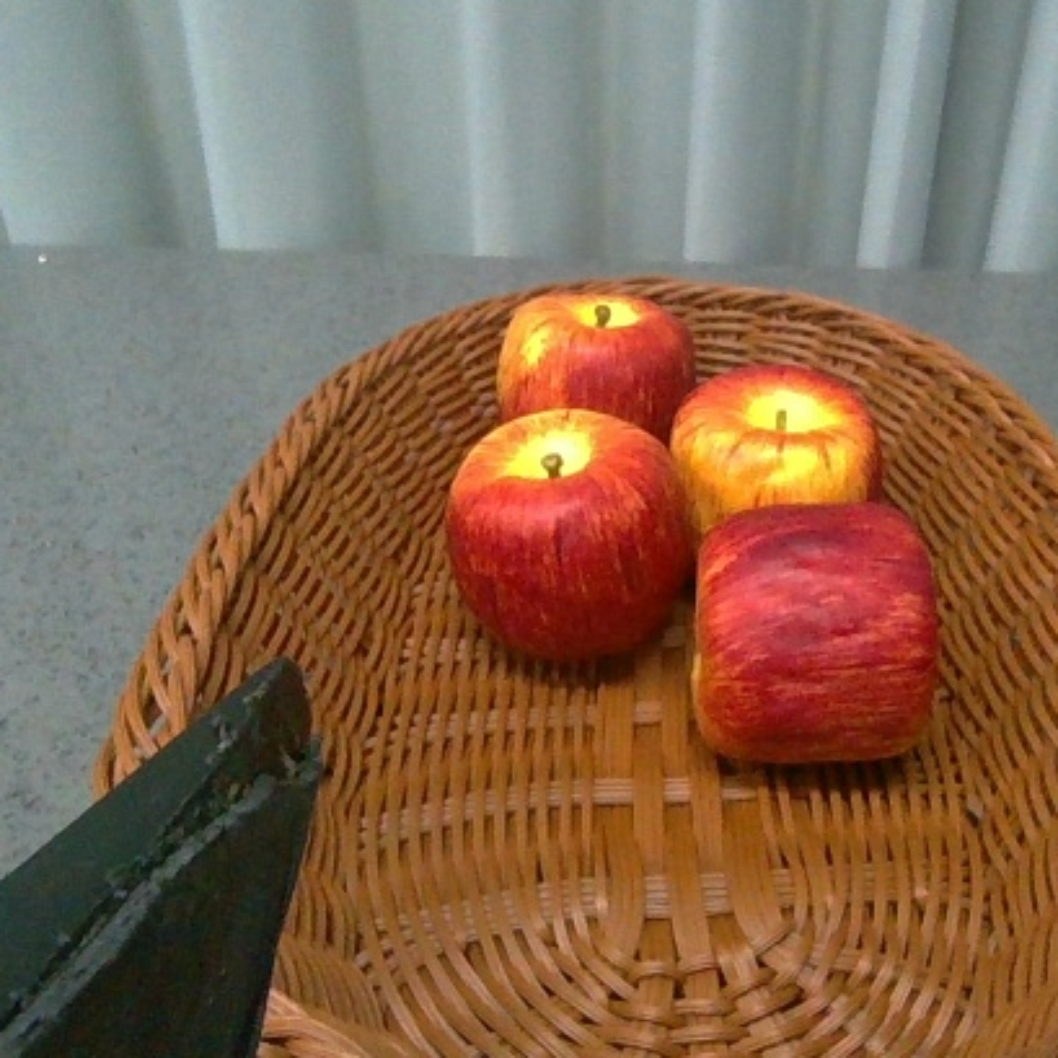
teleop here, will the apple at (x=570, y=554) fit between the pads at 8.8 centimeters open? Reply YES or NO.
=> YES.
